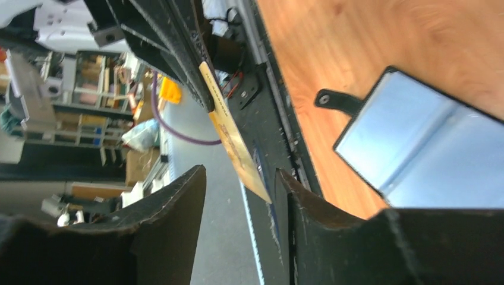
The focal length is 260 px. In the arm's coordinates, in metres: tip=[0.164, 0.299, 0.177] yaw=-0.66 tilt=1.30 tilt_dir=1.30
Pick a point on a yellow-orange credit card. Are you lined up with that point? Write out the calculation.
Yellow-orange credit card: at (221, 118)
Going straight down, the gripper lands at: (380, 181)
Offset right in the image ≈ -0.005 m
Offset up in the image ≈ 0.032 m
Image right, in the arm's axes = (cos(yaw), sin(yaw)) = (cos(-0.66), sin(-0.66)) = (0.790, -0.613)
Image up, in the arm's axes = (-sin(yaw), cos(yaw)) = (0.613, 0.790)
Move = offset right * image right + offset up * image up = -0.005 * (0.790, -0.613) + 0.032 * (0.613, 0.790) = (0.016, 0.028) m
Target = tip + move = (0.164, 0.299) + (0.016, 0.028) = (0.180, 0.327) m
Length of the move = sqrt(0.016^2 + 0.028^2) = 0.032 m
Lined up (within 0.02 m)? 0.032 >= 0.02, so no
